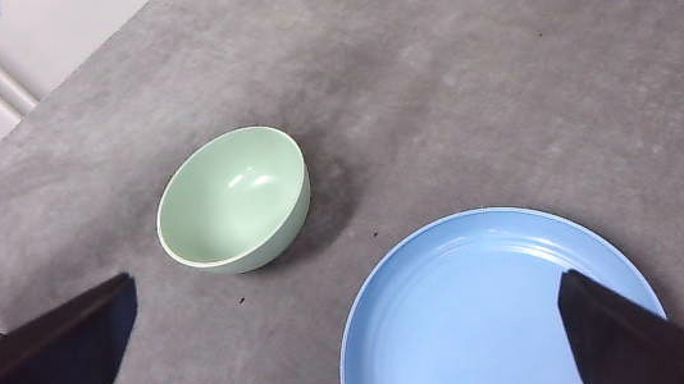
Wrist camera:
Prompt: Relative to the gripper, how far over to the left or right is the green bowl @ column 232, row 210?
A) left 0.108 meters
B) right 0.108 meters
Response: A) left 0.108 meters

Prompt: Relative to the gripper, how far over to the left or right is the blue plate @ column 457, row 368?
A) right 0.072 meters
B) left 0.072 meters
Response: A) right 0.072 meters

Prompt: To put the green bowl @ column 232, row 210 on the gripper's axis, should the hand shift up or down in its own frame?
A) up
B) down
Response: B) down

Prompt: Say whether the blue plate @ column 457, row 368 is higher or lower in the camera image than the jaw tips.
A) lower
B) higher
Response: A) lower

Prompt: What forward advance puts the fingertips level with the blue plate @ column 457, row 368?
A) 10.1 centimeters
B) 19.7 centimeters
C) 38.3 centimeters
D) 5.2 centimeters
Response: B) 19.7 centimeters

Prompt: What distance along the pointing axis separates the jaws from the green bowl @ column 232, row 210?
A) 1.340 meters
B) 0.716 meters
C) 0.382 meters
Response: C) 0.382 meters

